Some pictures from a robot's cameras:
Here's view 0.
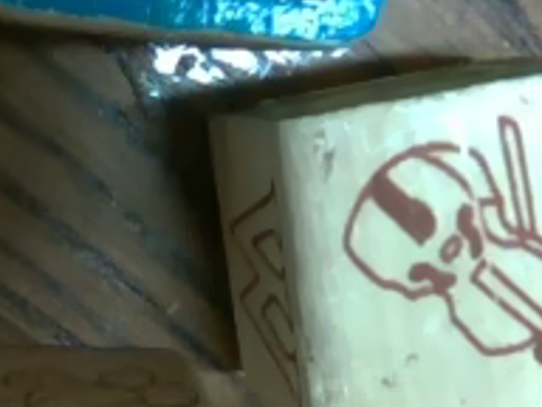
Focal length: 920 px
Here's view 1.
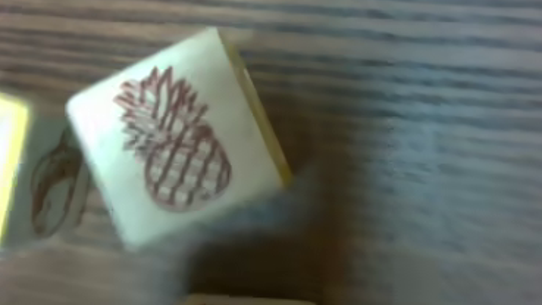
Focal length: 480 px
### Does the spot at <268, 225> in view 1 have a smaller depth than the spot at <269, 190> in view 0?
No.

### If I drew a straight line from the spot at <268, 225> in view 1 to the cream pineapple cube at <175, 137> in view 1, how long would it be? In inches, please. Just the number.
1.5

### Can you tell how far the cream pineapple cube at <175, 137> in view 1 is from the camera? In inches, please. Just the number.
3.2

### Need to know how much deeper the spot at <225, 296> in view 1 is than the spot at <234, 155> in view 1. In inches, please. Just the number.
1.0

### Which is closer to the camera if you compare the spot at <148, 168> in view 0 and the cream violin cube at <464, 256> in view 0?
cream violin cube at <464, 256> in view 0

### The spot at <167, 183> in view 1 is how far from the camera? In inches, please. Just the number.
3.2

